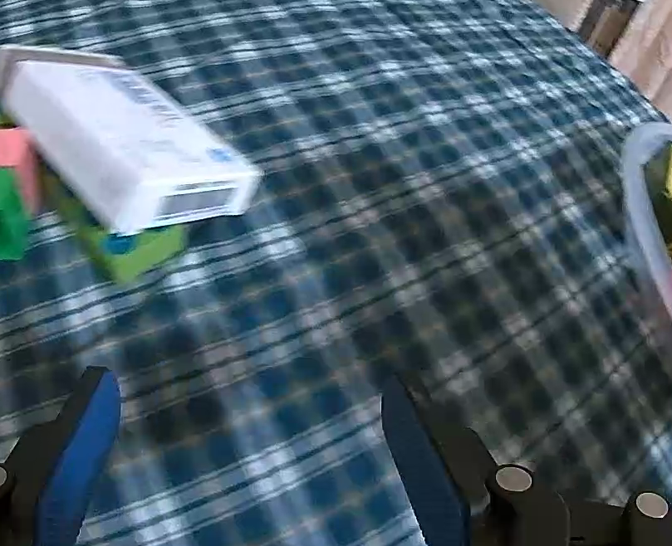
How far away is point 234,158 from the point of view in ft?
0.614

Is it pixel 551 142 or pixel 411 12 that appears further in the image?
pixel 411 12

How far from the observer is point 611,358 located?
0.676 ft

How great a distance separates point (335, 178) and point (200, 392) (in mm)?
110

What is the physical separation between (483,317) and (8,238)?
0.182 metres

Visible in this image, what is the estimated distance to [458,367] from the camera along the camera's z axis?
185 millimetres

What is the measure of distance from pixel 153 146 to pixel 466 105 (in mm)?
188

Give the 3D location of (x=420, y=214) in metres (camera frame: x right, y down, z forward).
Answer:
(0.037, -0.025, 0.220)

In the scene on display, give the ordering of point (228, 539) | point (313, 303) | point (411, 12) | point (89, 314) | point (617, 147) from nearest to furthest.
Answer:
1. point (228, 539)
2. point (89, 314)
3. point (313, 303)
4. point (617, 147)
5. point (411, 12)

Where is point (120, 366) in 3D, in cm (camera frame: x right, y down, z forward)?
(-6.8, 3.1, 15.2)

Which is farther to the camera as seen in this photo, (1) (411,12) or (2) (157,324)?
(1) (411,12)

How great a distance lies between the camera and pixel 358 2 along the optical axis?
31.9cm

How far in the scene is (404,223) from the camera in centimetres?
21.5

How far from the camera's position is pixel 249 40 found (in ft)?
0.869

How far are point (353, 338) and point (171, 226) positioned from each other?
75 mm

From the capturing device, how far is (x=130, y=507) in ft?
0.431

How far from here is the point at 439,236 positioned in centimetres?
21.6

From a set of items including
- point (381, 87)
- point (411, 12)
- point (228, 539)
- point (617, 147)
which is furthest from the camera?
point (411, 12)

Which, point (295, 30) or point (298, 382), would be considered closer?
point (298, 382)

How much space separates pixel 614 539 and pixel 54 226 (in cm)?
19.7

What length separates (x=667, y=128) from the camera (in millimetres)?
279

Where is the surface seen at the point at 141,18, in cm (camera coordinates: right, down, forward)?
(-11.0, -15.0, 25.7)

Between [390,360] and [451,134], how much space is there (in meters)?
0.134
